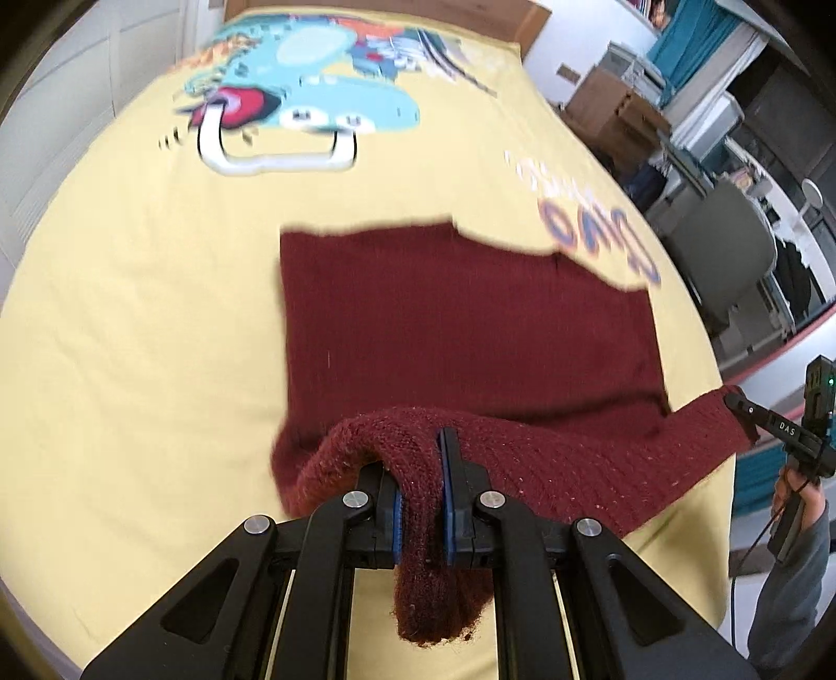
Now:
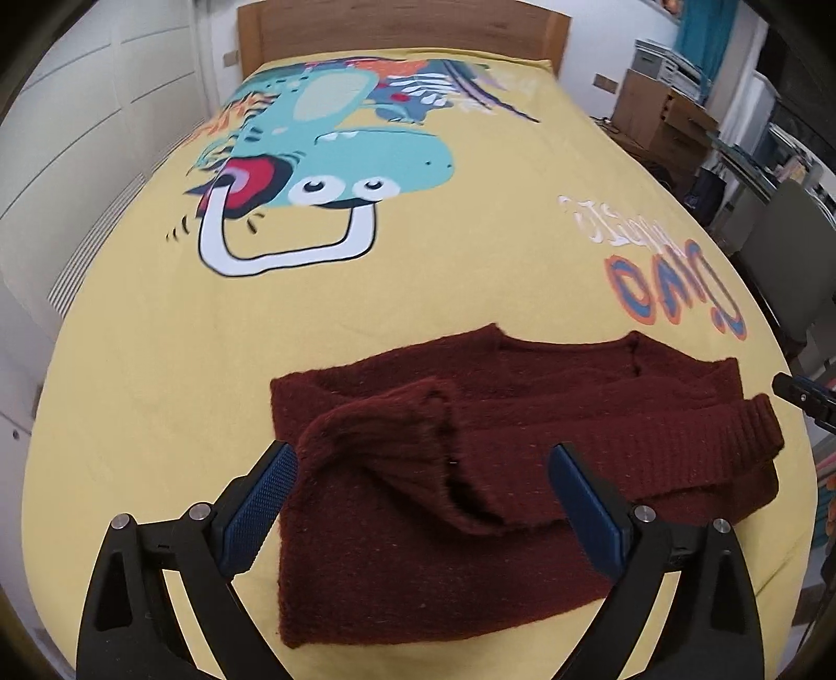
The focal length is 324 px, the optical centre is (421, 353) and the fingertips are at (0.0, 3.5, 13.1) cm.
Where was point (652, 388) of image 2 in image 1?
[569, 287]
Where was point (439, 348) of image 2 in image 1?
[407, 229]
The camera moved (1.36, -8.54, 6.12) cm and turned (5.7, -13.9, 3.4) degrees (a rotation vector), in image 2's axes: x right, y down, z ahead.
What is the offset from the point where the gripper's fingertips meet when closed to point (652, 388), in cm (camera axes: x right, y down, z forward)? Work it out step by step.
Match in image 1: (569, 287)
Lens distortion: too large to triangulate
Depth: about 24.6 cm
Right of the camera: about 21.7 cm
Down from the camera: about 3.3 cm
Offset = (right, down, depth) - fingertips = (21.7, 3.3, 24.6) - (0.0, 3.5, 13.1) = (21.7, -0.2, 11.5) cm
Between the fingers? no
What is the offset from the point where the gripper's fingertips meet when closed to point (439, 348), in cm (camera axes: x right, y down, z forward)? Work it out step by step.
Match in image 1: (407, 229)
Lens distortion: too large to triangulate
Depth: about 25.7 cm
Right of the camera = (x - centre x) * depth / focal length = (439 - 421) * 25.7 / 324 = 1.4 cm
Down from the camera = (y - centre y) * depth / focal length = (348 - 353) * 25.7 / 324 = -0.4 cm
Offset = (right, down, depth) - fingertips = (1.4, -0.4, 25.7) - (0.0, 3.5, 13.1) = (1.4, -3.9, 12.6) cm
Between the fingers? no
